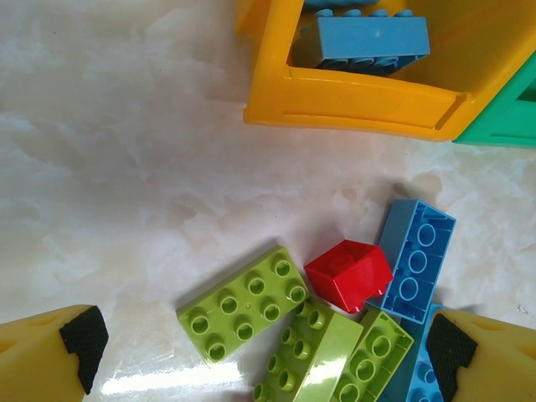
Left/right direction to push the blue brick at (417, 230) to the green brick at (231, 313): left.
the on-screen vertical direction for getting the blue brick at (417, 230) to the green brick at (231, 313) is down
